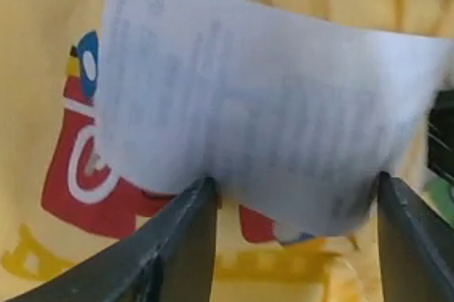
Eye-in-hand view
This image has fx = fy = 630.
<question>Along whichever side is longest, how long is the white care label, in inches?</question>
<answer>2.9 inches.</answer>
<question>distance from camera to the white care label, in inches?</question>
<answer>5.5 inches.</answer>
